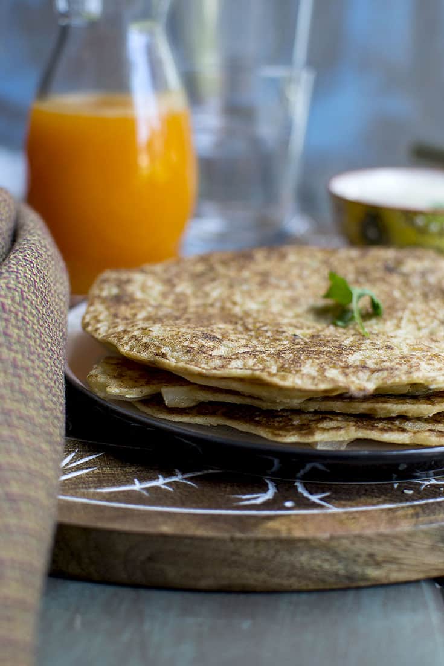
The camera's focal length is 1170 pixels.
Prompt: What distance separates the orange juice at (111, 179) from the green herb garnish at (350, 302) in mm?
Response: approx. 167 millimetres

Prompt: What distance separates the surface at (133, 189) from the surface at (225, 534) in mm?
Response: approx. 249 millimetres

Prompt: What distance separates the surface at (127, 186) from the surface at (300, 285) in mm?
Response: approx. 122 millimetres

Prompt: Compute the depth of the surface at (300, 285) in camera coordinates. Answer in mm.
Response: approx. 493 millimetres

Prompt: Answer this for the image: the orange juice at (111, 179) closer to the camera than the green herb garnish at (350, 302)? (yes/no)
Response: no

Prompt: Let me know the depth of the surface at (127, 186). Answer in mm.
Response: approx. 571 millimetres

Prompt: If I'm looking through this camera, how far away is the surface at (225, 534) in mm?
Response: approx. 367 millimetres

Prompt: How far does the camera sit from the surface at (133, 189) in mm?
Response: approx. 573 millimetres

